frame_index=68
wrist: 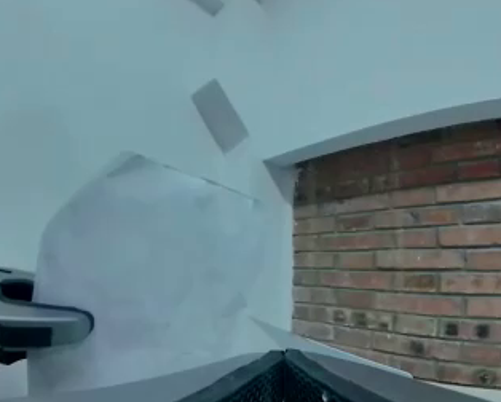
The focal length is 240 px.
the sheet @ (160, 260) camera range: 0.208 meters
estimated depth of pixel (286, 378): 0.084 meters
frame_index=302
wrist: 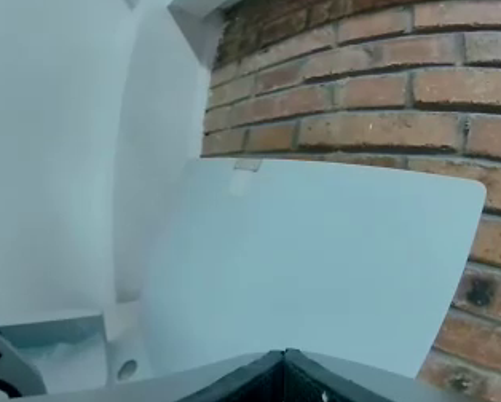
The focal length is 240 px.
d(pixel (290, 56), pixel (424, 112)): 0.263 meters
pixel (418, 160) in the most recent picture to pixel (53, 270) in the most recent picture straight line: 0.688 meters
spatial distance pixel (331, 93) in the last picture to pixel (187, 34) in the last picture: 0.436 meters
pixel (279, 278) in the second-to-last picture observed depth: 0.784 meters
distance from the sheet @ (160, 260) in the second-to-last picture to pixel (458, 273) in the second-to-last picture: 0.639 meters
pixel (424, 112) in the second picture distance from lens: 0.246 meters
